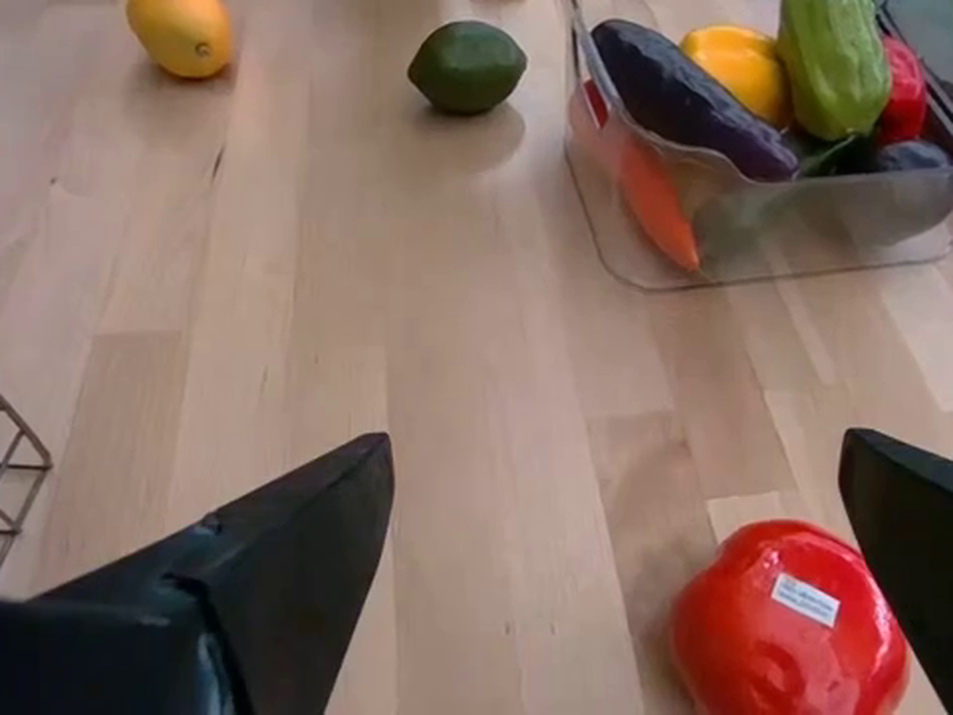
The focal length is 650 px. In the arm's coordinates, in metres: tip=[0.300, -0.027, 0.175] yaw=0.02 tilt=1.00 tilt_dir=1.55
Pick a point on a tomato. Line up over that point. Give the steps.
Tomato: at (793, 648)
Spot straight below the gripper: (537, 678)
Gap right in the picture ~ 0.078 m
Gap up in the picture ~ -0.001 m
Picture right, in the arm's axes = (cos(yaw), sin(yaw)) = (cos(0.02), sin(0.02)) = (1.000, 0.020)
Picture up, in the arm's axes = (-sin(yaw), cos(yaw)) = (-0.020, 1.000)
Move = gap right * picture right + gap up * picture up = 0.078 * (1.000, 0.020) + (-0.001) * (-0.020, 1.000) = (0.078, 0.001) m
Goal = tip + move = (0.300, -0.027) + (0.078, 0.001) = (0.378, -0.026) m
Distance to move = sqrt(0.078**2 + 0.001**2) = 0.078 m
Lined up before moving (within 0.02 m)? 0.078 >= 0.02, so no
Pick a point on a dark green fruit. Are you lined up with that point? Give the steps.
Dark green fruit: at (465, 68)
Spot straight below the gripper: (537, 678)
Gap right in the picture ~ -0.053 m
Gap up in the picture ~ 0.332 m
Picture right, in the arm's axes = (cos(yaw), sin(yaw)) = (cos(0.02), sin(0.02)) = (1.000, 0.020)
Picture up, in the arm's axes = (-sin(yaw), cos(yaw)) = (-0.020, 1.000)
Move = gap right * picture right + gap up * picture up = -0.053 * (1.000, 0.020) + 0.332 * (-0.020, 1.000) = (-0.060, 0.331) m
Goal = tip + move = (0.300, -0.027) + (-0.060, 0.331) = (0.240, 0.304) m
Distance to move = sqrt((-0.060)**2 + 0.331**2) = 0.336 m
Lined up (within 0.02 m)? 0.336 >= 0.02, so no
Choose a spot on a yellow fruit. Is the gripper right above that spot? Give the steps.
Yellow fruit: at (183, 32)
Spot straight below the gripper: (537, 678)
Gap right in the picture ~ -0.232 m
Gap up in the picture ~ 0.352 m
Picture right, in the arm's axes = (cos(yaw), sin(yaw)) = (cos(0.02), sin(0.02)) = (1.000, 0.020)
Picture up, in the arm's axes = (-sin(yaw), cos(yaw)) = (-0.020, 1.000)
Move = gap right * picture right + gap up * picture up = -0.232 * (1.000, 0.020) + 0.352 * (-0.020, 1.000) = (-0.239, 0.347) m
Goal = tip + move = (0.300, -0.027) + (-0.239, 0.347) = (0.061, 0.320) m
Distance to move = sqrt((-0.239)**2 + 0.347**2) = 0.421 m
Lined up (within 0.02 m)? 0.421 >= 0.02, so no
